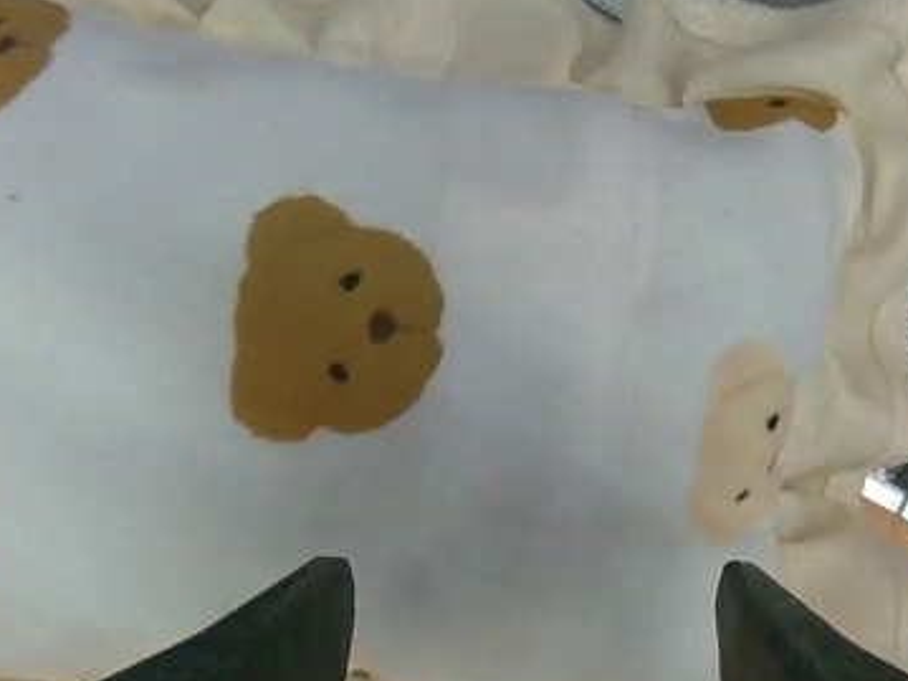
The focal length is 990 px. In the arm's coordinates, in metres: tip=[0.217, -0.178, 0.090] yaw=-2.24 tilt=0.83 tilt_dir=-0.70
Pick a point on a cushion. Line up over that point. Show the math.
Cushion: at (168, 315)
Where the gripper would land: (532, 570)
Offset right in the image ≈ -0.058 m
Offset up in the image ≈ 0.042 m
Image right, in the arm's axes = (cos(yaw), sin(yaw)) = (cos(-2.24), sin(-2.24)) = (-0.620, -0.784)
Image up, in the arm's axes = (-sin(yaw), cos(yaw)) = (0.784, -0.620)
Move = offset right × image right + offset up × image up = -0.058 × (-0.620, -0.784) + 0.042 × (0.784, -0.620) = (0.069, 0.019) m
Target = tip + move = (0.217, -0.178) + (0.069, 0.019) = (0.286, -0.159) m
Distance to move = √(0.069² + 0.019²) = 0.072 m
Lined up before moving (within 0.02 m)? 0.072 ≥ 0.02, so no
